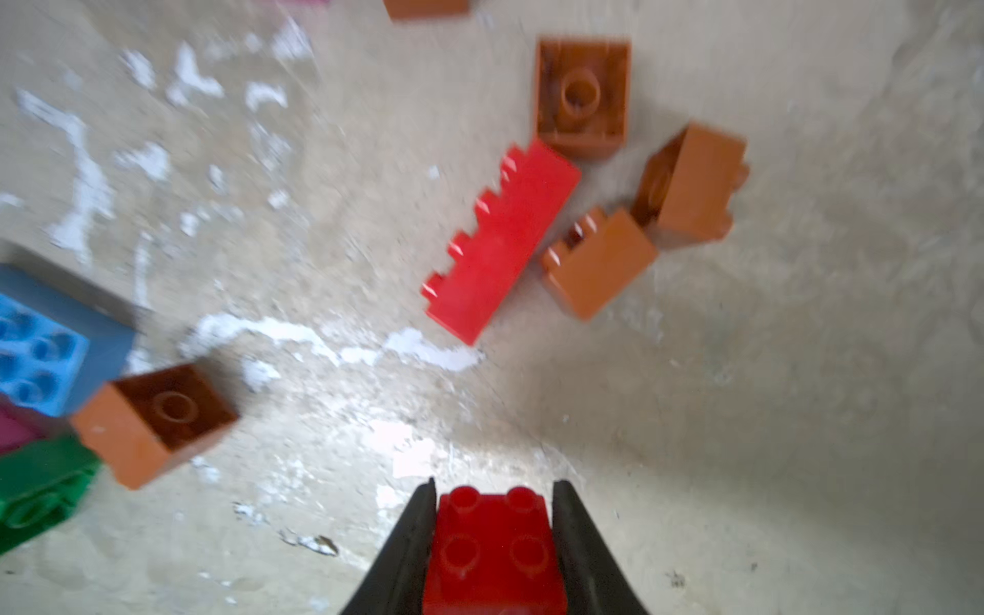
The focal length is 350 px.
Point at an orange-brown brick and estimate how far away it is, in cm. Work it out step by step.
Position in the image: (592, 263)
Endpoints: (555, 296), (636, 223)
Apparent size = √((636 - 555)² + (296 - 223)²) = 109 px
Real size ≈ 3.3 cm
Distance = focal length × real size / apparent size = 350 × 3.3 / 109 = 10.6 cm
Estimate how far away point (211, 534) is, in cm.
15.0
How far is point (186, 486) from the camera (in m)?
0.149
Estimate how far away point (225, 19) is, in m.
0.140
